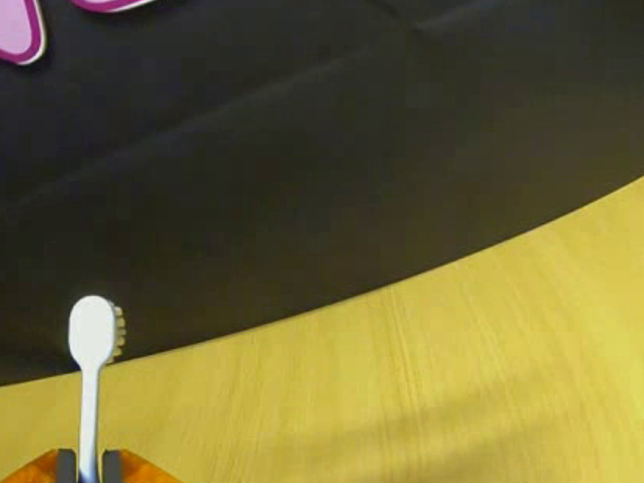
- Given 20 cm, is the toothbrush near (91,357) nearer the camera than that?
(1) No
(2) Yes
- (2) Yes
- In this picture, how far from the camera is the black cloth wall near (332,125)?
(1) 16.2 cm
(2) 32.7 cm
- (2) 32.7 cm
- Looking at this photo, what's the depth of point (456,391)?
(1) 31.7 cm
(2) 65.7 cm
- (1) 31.7 cm
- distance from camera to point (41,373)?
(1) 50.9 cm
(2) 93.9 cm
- (1) 50.9 cm
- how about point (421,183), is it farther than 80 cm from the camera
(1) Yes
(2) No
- (2) No
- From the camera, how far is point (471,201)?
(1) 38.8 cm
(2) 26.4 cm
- (1) 38.8 cm
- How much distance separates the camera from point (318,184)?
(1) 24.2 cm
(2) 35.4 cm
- (2) 35.4 cm
